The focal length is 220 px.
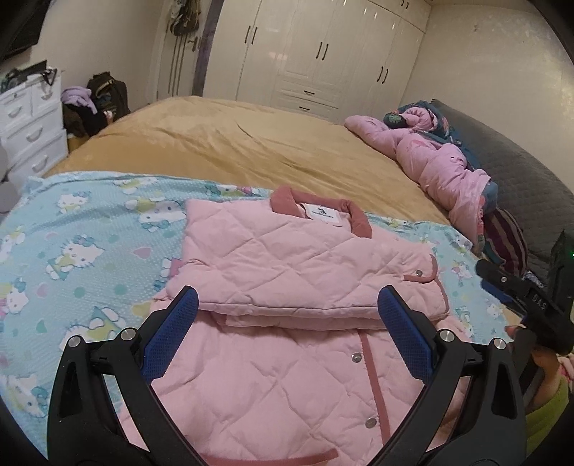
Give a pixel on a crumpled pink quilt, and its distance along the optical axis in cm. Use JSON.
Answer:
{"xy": [441, 165], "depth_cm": 80.4}

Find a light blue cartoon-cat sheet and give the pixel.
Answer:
(83, 251)

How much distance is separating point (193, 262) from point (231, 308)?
0.268ft

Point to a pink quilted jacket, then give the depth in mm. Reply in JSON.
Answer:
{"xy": [287, 265], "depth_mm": 290}

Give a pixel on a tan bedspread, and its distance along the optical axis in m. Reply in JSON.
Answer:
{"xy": [251, 151], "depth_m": 0.706}

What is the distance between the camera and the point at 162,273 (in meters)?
0.295

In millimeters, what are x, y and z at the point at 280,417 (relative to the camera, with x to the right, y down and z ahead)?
(-7, 198, 168)

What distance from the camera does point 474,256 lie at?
1.962 ft

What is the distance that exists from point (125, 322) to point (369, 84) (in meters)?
2.929

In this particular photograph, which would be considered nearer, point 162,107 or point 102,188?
point 102,188

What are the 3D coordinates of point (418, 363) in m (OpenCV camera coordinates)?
(0.052, 0.053, 0.063)

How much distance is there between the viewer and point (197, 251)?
28.4 cm

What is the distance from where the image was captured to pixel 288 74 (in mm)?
2020

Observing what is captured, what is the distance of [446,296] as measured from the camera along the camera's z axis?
30.5cm

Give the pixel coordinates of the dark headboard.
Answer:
(520, 179)

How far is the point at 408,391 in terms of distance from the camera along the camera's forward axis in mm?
206

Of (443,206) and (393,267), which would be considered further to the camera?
(443,206)

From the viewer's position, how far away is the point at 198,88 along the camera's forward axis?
2054 millimetres

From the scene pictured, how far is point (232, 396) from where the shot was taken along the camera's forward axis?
0.177m

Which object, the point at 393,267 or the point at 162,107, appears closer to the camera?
the point at 393,267

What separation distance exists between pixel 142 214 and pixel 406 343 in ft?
1.475

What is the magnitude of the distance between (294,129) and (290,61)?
60.56 inches
